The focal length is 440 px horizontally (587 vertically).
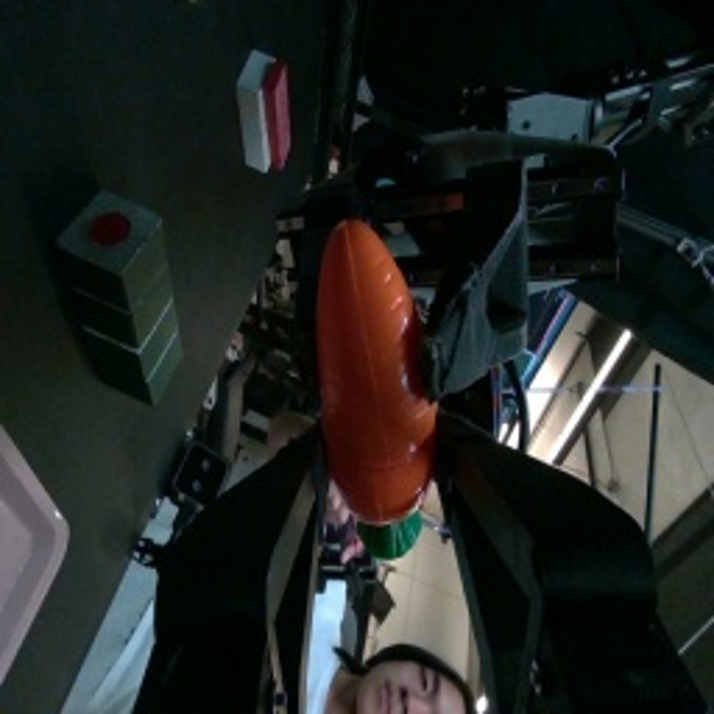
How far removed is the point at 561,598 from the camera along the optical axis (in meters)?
0.070

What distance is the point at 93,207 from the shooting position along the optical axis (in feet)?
0.718

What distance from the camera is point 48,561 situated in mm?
261

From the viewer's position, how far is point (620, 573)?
0.230 feet

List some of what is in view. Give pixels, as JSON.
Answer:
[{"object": "carrot", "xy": [369, 350]}]

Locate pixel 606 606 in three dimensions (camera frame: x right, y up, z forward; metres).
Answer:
(0.040, -0.030, 0.070)

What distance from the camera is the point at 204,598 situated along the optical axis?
70 mm

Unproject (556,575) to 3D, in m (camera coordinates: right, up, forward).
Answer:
(0.032, -0.026, 0.070)

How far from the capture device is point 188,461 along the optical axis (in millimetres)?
419

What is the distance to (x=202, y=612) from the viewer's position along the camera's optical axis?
70mm

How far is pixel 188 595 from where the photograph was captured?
0.071 m
